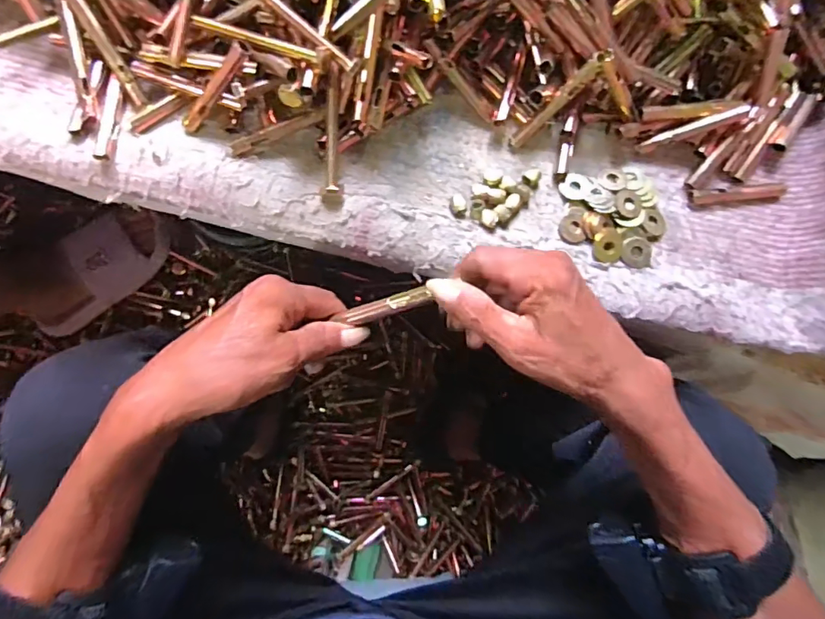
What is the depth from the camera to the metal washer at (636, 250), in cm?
40.4
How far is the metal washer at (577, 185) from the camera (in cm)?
41.0
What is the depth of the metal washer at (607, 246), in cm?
39.8
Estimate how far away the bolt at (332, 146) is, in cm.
37.2
